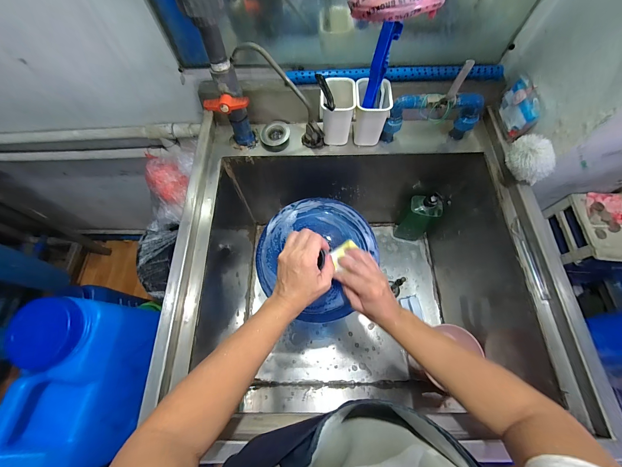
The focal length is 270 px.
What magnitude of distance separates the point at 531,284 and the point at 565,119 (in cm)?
30.8

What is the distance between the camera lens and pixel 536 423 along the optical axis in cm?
29.9

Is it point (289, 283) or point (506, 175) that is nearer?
point (289, 283)

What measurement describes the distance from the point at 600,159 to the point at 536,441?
542mm

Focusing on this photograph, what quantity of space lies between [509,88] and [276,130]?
1.744ft

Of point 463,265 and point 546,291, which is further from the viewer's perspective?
point 463,265

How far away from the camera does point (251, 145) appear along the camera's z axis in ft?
2.051

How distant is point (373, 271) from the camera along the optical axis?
0.447 m

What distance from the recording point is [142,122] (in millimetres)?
736

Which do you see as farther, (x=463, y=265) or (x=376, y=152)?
(x=463, y=265)

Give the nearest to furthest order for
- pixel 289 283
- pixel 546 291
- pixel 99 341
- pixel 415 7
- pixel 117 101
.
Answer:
pixel 415 7
pixel 289 283
pixel 546 291
pixel 99 341
pixel 117 101

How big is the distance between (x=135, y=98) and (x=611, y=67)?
950 millimetres

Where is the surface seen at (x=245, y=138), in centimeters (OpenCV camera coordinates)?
(-15.1, -21.8, 61.3)

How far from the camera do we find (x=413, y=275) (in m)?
0.884

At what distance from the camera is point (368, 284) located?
0.432 m

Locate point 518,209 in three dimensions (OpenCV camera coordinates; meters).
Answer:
(0.425, -0.048, 0.547)

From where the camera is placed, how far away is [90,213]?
3.900ft

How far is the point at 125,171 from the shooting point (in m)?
0.972

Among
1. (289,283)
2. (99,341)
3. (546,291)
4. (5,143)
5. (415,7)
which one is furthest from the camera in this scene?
(5,143)

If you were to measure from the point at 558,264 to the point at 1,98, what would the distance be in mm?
1297

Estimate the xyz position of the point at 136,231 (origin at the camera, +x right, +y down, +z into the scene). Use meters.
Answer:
(-0.889, -0.012, 1.357)

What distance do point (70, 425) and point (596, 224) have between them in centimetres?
115.3

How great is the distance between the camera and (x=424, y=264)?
2.938ft
